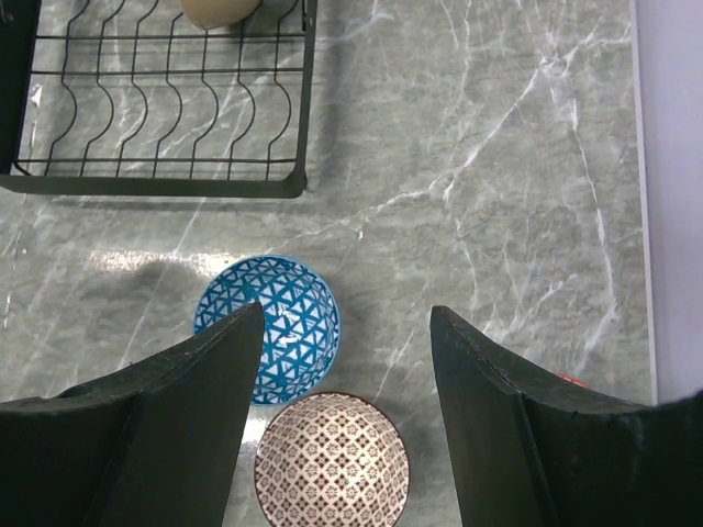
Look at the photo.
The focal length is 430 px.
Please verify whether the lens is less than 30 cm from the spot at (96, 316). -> no
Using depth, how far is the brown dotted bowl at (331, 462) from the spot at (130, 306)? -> 23.6 cm
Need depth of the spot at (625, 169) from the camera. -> 40.3 cm
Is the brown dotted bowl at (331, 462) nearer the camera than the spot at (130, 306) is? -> yes
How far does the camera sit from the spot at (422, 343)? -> 38.8 cm
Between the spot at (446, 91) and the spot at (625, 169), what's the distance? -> 18.4 cm
